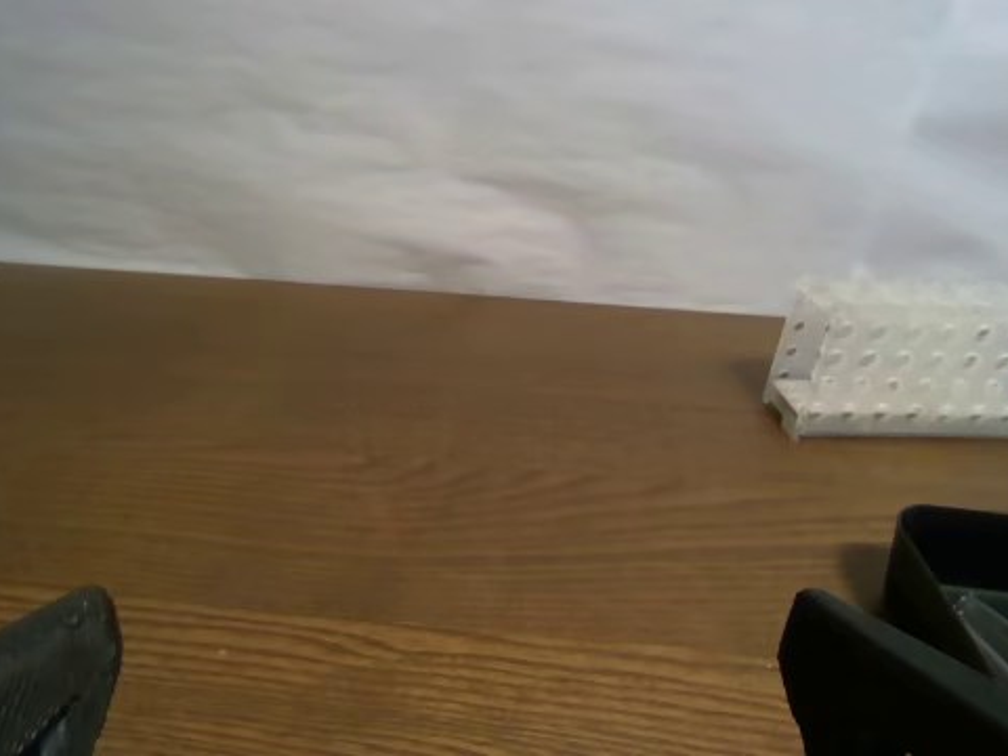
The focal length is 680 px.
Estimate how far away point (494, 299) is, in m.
0.631
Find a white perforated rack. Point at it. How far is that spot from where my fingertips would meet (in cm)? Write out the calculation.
Where the fingertips would meet: pixel (446, 631), depth ≈ 9.6 cm
White perforated rack: pixel (910, 358), depth ≈ 42.3 cm
Forward = object depth − fingertip depth = 42.3 − 9.6 = 32.7 cm
Right of the fingertips ≈ 29.1 cm
Down from the fingertips ≈ -4.9 cm
Distance = √(forward² + right² + down²) = √(32.7² + 29.1² + (-4.9)²) = 44.0 cm
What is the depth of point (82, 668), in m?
0.090
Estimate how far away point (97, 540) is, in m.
0.348
